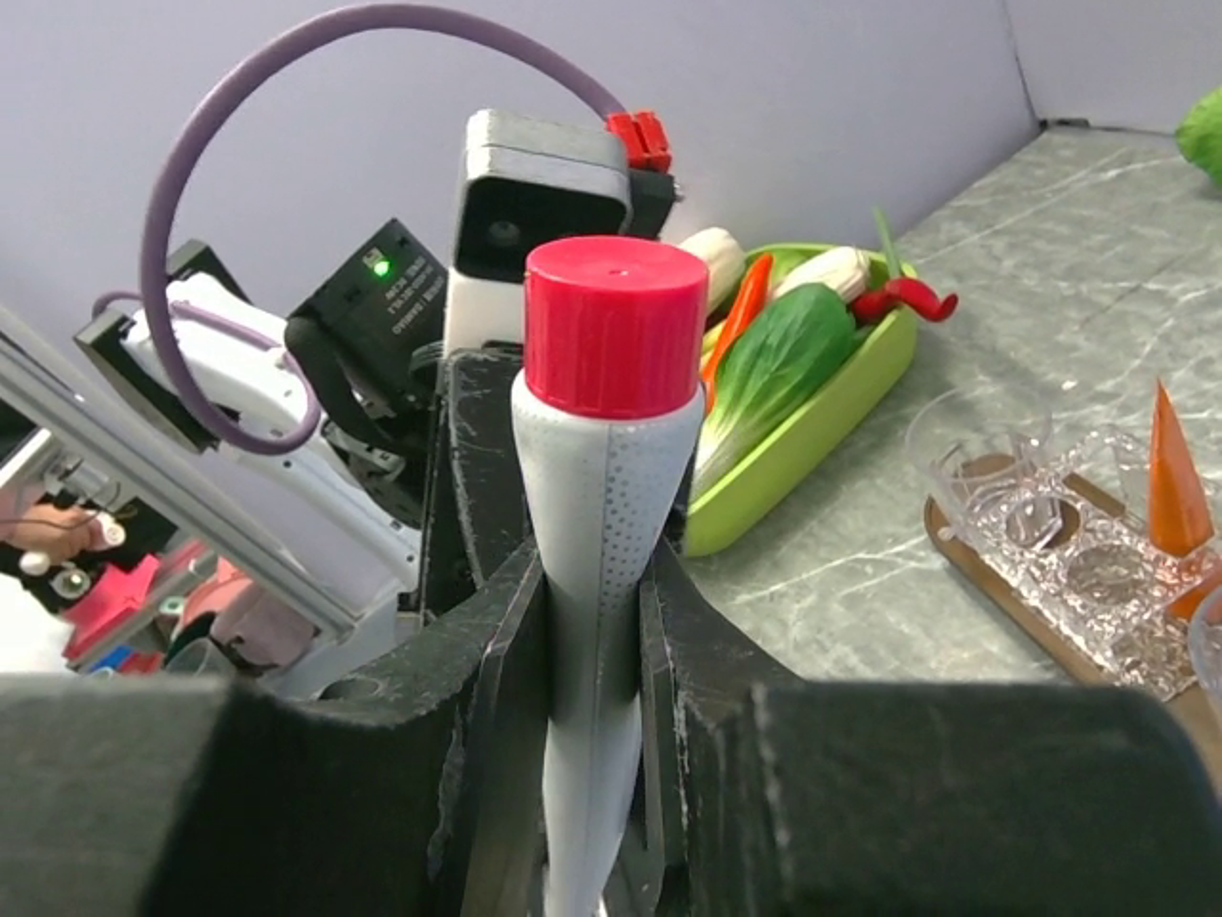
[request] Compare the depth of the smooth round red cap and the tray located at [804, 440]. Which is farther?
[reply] The tray.
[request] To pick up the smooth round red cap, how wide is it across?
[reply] About 0.024 metres.
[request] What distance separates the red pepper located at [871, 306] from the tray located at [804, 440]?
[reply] About 0.141 metres.
